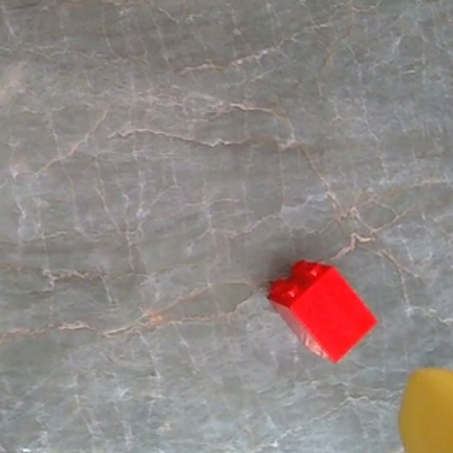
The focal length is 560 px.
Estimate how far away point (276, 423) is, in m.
0.306
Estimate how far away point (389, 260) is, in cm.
32.2
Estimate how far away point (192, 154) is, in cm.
30.7
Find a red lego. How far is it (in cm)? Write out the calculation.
Pixel: (317, 303)
Opposite edges: (291, 272), (353, 346)
Apparent span = sqrt((353 - 291)^2 + (346 - 272)^2) = 97 px
Actual span ≈ 4.8 cm
Depth = focal length * actual span / apparent span = 560 * 4.8 / 97 = 27.7 cm
